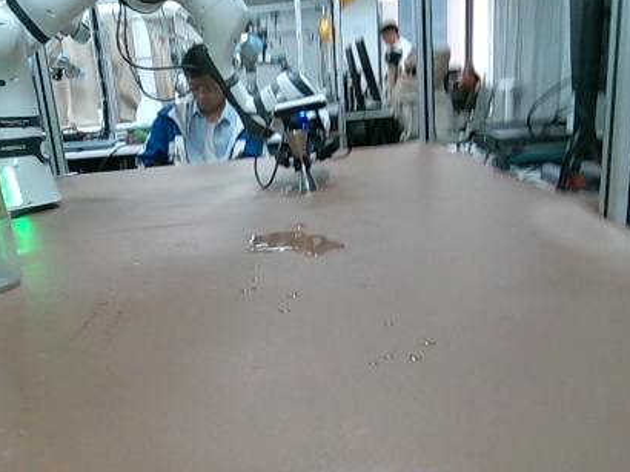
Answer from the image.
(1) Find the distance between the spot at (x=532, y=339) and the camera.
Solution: 46.3 centimeters
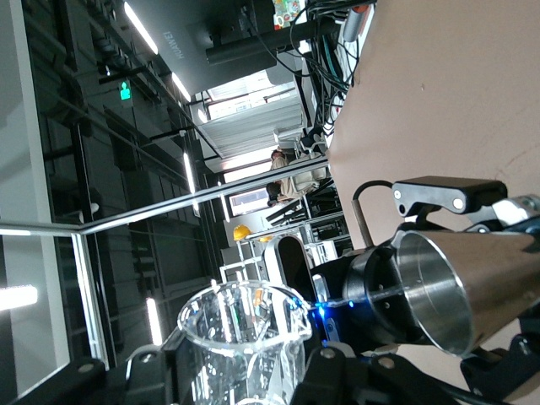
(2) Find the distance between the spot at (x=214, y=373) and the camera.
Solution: 12.3 centimeters
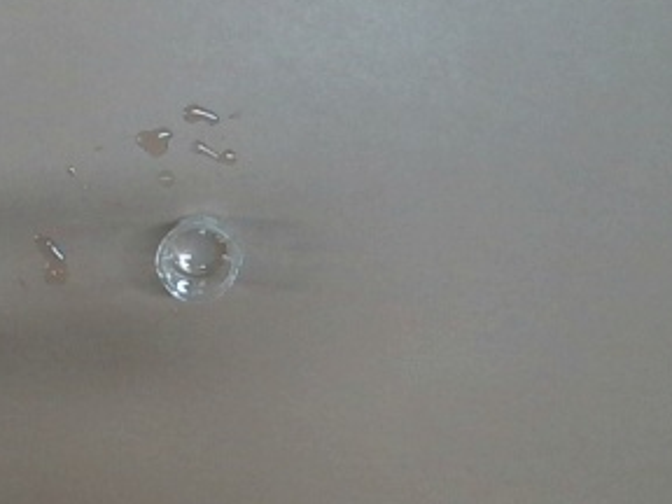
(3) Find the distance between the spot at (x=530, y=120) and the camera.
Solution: 61.9 centimeters
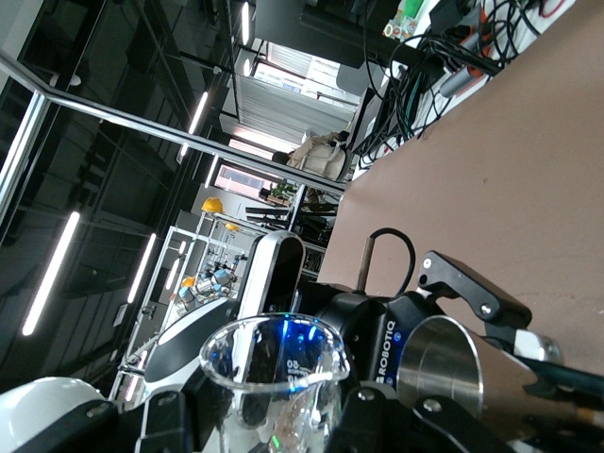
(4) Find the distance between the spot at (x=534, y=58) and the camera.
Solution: 44.7 centimeters
